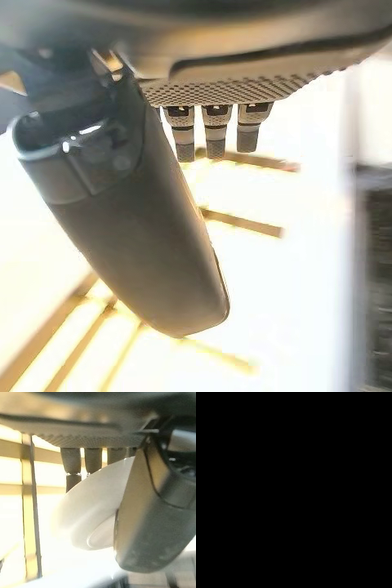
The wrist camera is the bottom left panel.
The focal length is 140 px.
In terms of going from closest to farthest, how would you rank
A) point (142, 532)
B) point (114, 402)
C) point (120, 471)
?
point (114, 402) < point (142, 532) < point (120, 471)

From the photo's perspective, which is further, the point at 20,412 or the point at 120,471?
the point at 120,471

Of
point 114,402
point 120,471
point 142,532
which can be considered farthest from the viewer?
point 120,471

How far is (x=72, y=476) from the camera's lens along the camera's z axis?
0.147 m

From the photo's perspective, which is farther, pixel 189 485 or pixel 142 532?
pixel 142 532

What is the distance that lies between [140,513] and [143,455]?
2.7 centimetres

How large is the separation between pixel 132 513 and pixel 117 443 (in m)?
0.043

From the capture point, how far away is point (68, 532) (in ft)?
0.414

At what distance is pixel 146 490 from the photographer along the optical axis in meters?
0.063

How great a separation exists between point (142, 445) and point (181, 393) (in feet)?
0.082

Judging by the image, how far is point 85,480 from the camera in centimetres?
11.6

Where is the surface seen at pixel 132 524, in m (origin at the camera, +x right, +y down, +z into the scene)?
(0.018, 0.018, 0.076)

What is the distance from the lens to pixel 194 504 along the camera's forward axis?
0.056m

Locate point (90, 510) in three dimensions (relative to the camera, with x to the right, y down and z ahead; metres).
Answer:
(-0.006, 0.016, 0.116)

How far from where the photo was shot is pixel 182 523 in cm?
6.4

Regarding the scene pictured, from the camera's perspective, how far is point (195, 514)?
6.0 cm

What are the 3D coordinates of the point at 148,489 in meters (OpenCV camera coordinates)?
(0.021, 0.000, 0.062)

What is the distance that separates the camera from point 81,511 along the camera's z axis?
11.8cm

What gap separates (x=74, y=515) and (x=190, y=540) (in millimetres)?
82

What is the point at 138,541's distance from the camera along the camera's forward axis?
7.8 cm

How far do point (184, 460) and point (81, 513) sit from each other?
85mm
